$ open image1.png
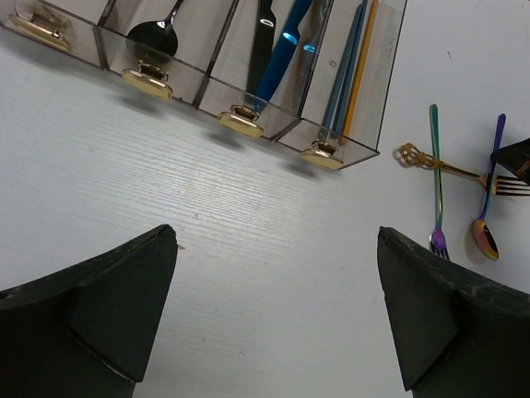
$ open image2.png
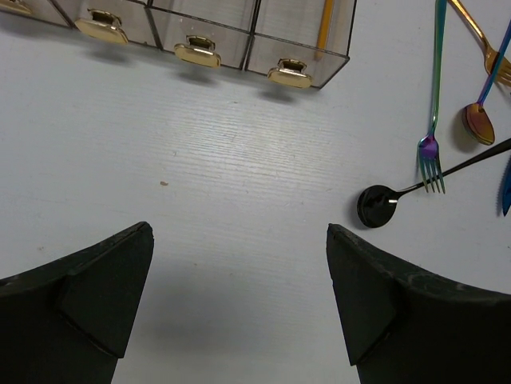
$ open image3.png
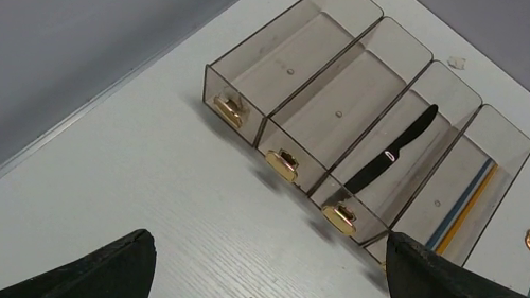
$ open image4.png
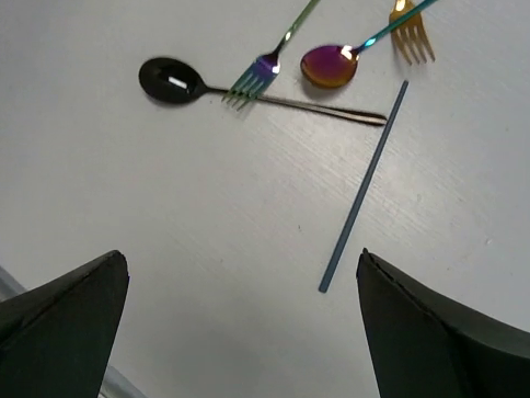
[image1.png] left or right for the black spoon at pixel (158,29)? left
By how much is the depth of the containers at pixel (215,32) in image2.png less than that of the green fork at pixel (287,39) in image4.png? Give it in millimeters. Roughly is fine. 123 millimeters
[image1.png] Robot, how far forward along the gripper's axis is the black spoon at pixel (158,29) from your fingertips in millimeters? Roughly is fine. about 225 millimeters
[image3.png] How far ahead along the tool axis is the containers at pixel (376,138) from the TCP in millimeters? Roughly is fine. about 291 millimeters
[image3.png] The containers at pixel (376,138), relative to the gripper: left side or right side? right
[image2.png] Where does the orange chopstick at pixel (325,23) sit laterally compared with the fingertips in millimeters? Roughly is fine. right: 79 millimeters
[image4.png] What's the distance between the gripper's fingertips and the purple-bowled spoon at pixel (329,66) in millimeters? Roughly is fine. about 245 millimeters
